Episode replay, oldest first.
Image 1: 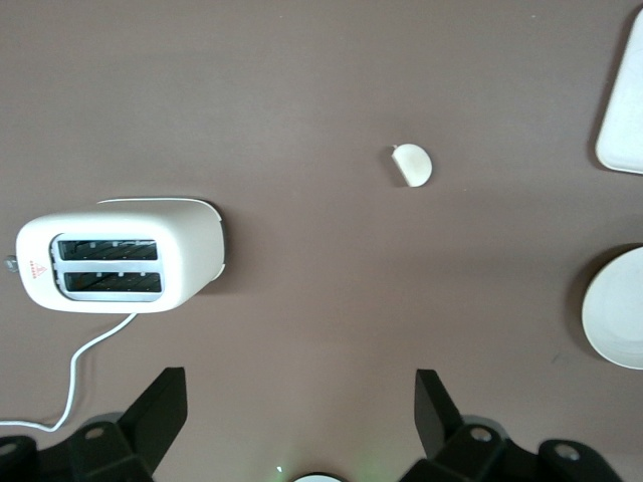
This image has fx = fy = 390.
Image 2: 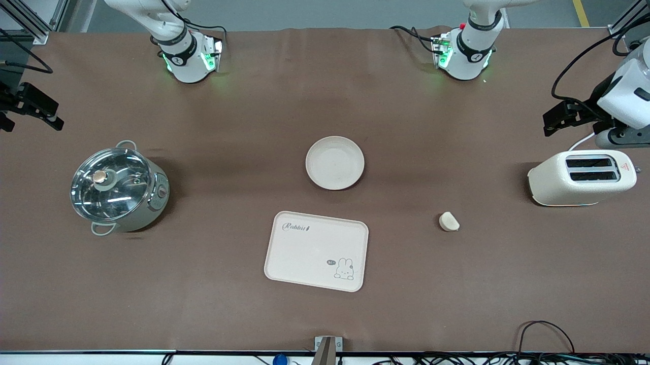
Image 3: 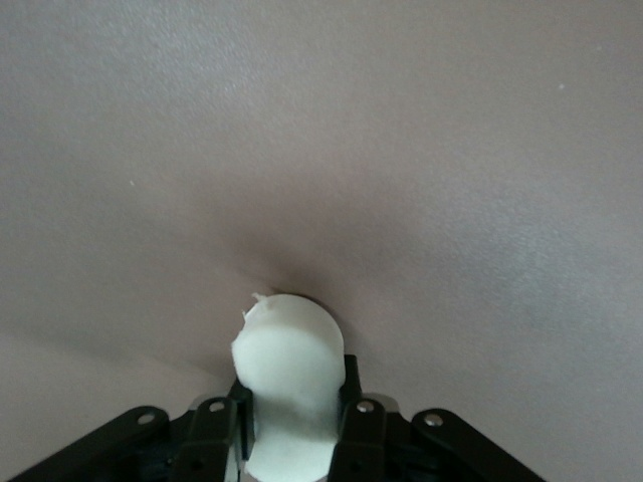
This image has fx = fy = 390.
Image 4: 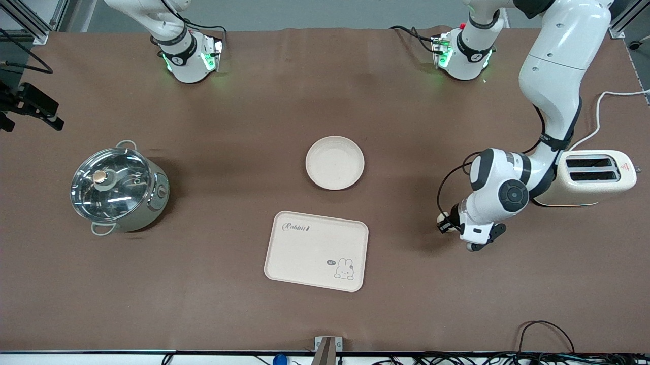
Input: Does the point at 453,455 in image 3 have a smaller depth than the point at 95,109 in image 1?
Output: Yes
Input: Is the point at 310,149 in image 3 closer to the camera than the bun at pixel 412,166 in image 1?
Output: Yes
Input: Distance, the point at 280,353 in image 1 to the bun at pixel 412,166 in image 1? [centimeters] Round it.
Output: 38 centimeters
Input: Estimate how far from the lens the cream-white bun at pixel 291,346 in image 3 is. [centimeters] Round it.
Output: 13 centimeters
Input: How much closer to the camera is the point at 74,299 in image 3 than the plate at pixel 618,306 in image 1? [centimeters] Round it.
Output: 45 centimeters
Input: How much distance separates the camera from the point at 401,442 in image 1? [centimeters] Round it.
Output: 68 centimeters
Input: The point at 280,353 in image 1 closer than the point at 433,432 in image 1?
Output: No
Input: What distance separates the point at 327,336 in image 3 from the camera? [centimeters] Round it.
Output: 14 centimeters
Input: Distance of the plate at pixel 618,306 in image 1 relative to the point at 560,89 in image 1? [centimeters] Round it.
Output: 34 centimeters
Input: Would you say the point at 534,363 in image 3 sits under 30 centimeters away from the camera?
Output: Yes
